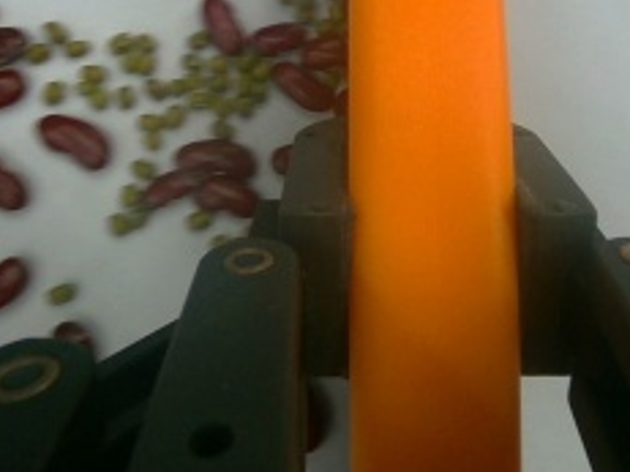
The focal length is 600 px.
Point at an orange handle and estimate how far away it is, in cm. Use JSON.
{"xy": [435, 358], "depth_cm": 7.2}
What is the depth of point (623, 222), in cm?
15.9
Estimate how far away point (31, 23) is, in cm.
13.2
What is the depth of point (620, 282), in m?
0.07
